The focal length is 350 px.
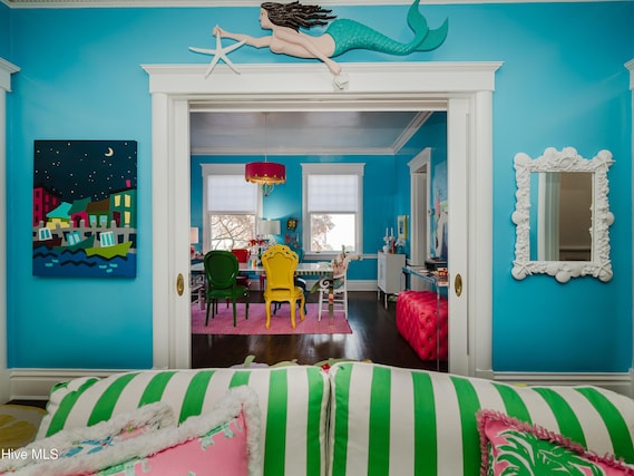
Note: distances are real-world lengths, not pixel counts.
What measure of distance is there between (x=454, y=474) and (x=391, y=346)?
295 cm

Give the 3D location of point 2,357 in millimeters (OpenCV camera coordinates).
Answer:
(-2176, 826, 2407)

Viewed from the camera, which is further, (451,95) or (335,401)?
(451,95)

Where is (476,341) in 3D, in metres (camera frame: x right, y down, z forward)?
(1.06, 0.69, 2.35)

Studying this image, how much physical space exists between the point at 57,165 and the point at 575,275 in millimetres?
3562

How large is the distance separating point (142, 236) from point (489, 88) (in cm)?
250

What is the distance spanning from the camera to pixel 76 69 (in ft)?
7.72

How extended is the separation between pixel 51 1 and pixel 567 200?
3.68m

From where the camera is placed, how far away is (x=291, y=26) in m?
2.29

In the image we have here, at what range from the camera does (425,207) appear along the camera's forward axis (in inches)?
227

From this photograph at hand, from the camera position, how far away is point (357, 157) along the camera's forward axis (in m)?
7.17

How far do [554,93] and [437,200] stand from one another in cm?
232

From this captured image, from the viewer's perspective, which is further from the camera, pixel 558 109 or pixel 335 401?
pixel 558 109

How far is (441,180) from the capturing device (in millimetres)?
4381

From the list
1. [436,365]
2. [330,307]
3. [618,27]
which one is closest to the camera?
[618,27]

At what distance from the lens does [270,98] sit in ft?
7.87

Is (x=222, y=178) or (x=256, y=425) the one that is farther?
(x=222, y=178)

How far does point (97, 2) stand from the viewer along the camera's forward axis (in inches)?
91.4

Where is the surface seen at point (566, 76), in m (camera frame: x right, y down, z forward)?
(1.64, -1.06, 2.33)

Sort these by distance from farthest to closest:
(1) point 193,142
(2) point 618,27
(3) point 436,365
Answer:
(1) point 193,142 → (3) point 436,365 → (2) point 618,27

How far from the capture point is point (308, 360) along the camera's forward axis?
3351mm

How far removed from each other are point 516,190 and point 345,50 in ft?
4.77

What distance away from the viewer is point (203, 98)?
2382 millimetres
